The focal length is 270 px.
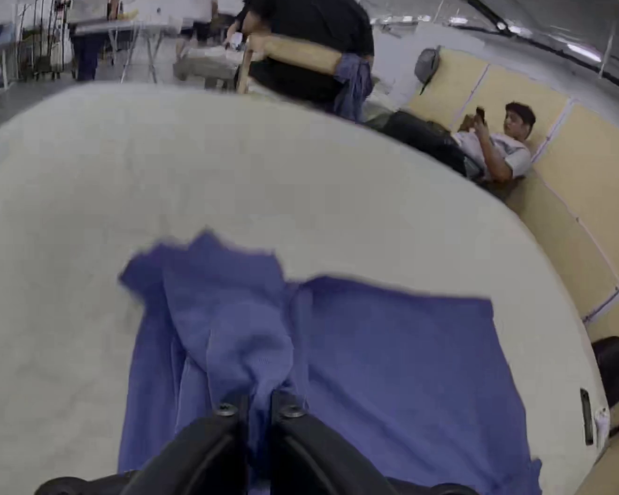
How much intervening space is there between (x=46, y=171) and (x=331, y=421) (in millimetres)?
497

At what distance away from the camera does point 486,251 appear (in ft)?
1.884

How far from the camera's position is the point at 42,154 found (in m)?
0.278

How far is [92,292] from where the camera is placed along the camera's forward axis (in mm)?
185

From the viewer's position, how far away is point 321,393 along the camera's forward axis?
0.671ft

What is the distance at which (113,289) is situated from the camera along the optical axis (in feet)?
0.648

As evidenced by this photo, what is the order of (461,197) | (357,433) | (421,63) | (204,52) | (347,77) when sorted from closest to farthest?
1. (357,433)
2. (461,197)
3. (347,77)
4. (204,52)
5. (421,63)

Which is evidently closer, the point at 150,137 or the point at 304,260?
the point at 304,260

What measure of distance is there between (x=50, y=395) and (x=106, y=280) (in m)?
0.120

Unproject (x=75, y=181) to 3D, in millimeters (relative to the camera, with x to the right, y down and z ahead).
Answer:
(-318, -105, 267)

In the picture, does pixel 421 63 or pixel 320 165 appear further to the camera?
pixel 421 63

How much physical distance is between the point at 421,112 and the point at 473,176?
1699 millimetres

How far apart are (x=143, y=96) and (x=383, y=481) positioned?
0.824m

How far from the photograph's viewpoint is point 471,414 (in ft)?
0.805

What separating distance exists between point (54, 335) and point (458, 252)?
627mm

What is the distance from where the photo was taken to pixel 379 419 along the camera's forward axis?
206mm

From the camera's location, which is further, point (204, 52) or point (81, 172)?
point (204, 52)

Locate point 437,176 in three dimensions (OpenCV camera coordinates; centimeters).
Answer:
(44.2, -24.6, 84.1)

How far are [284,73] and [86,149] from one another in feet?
3.043

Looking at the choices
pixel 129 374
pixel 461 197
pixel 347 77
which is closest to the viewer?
pixel 129 374

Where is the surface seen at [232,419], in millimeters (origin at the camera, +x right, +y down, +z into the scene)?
(-25, 59, 76)

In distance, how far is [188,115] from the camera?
1.685 feet

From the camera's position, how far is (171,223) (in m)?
0.278
